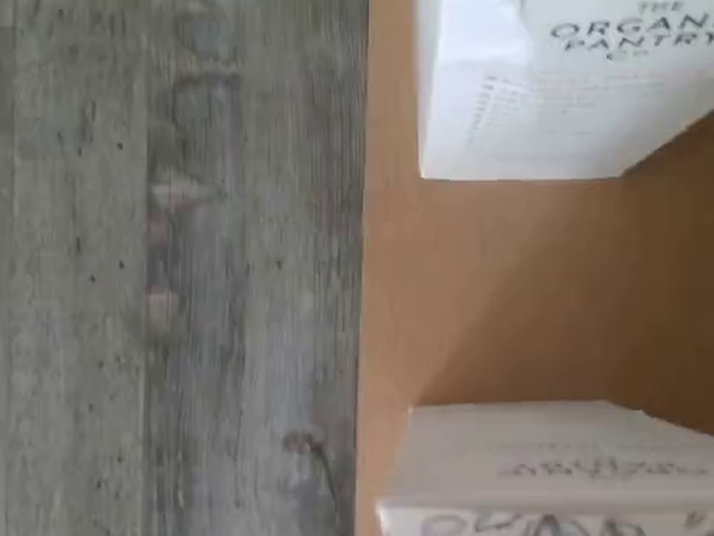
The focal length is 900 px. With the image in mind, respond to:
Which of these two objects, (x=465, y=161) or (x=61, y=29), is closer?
(x=465, y=161)

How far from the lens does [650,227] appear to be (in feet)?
0.969

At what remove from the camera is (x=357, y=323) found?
371 millimetres

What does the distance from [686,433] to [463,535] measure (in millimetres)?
89

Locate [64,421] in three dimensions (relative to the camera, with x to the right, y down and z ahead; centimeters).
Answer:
(-11.9, 6.3, 37.3)

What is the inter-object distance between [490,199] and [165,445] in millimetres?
172

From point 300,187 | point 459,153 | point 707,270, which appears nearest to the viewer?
point 459,153

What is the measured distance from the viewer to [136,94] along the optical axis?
37.9 cm

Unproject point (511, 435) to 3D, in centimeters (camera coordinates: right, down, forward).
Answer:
(3.2, 3.5, 18.6)

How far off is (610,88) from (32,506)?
0.300 metres

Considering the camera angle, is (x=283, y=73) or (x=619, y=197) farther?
(x=283, y=73)

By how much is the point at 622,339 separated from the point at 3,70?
0.882 ft

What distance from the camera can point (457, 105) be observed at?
19.4 cm

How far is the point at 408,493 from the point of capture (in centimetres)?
12.1

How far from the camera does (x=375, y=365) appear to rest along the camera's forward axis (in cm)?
30.0

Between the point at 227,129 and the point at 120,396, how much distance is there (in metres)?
0.118

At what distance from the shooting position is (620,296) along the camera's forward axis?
295 mm

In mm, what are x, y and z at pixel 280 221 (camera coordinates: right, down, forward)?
(-32, -19, 375)

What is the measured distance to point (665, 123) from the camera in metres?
0.206

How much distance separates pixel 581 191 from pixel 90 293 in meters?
0.203

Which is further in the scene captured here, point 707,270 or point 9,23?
point 9,23

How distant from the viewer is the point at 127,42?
0.380 metres

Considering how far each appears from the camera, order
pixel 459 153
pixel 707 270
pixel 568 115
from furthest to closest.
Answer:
pixel 707 270
pixel 459 153
pixel 568 115
